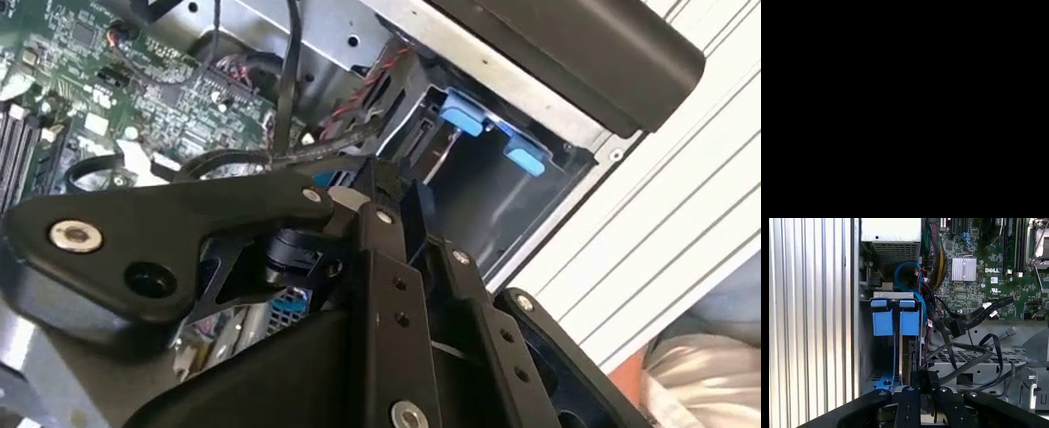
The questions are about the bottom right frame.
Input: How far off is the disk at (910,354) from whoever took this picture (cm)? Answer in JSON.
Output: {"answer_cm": 19.9}
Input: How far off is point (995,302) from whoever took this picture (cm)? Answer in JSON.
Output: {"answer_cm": 31.6}
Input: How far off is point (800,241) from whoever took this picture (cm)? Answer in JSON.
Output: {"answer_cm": 33.8}
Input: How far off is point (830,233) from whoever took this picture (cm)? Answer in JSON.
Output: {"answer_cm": 33.9}
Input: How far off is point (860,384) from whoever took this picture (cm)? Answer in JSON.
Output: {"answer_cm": 19.2}
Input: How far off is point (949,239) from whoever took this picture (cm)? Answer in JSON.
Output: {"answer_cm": 31.4}
